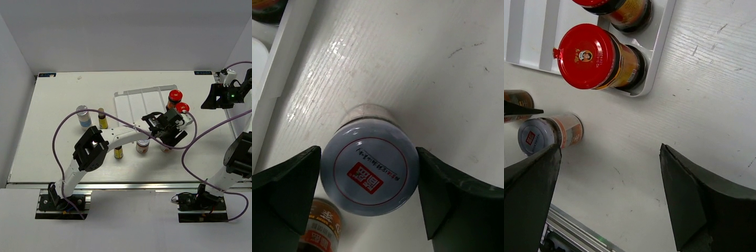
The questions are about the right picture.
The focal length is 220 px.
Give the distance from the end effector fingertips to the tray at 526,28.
36.6 cm.

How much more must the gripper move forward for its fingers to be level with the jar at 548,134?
10.3 cm.

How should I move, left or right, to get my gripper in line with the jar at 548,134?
Left.

